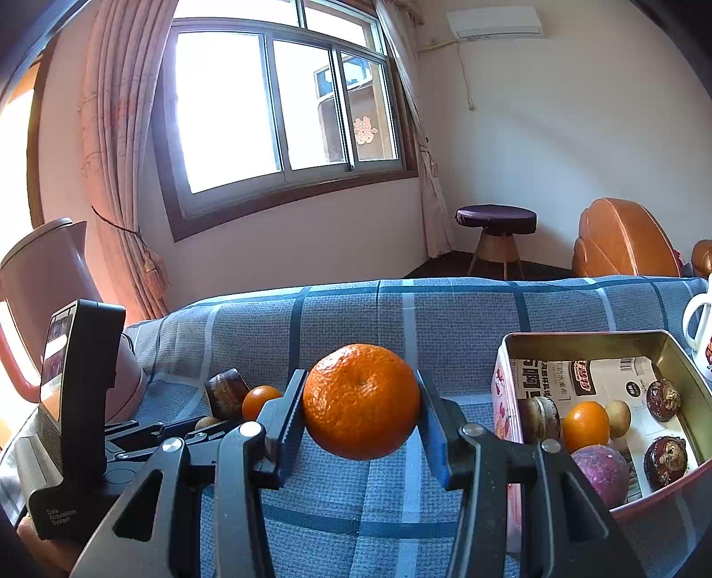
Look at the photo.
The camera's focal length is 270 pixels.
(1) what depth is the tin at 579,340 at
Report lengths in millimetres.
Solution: Roughly 171 millimetres
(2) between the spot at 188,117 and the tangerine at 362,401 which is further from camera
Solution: The spot at 188,117
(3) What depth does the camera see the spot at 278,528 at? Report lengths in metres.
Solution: Roughly 0.121 metres
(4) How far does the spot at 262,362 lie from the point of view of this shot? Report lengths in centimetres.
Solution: Roughly 24.4 centimetres
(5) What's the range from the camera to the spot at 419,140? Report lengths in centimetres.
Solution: Roughly 187.1 centimetres
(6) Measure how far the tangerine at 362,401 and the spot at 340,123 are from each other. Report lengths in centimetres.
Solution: Roughly 178.1 centimetres
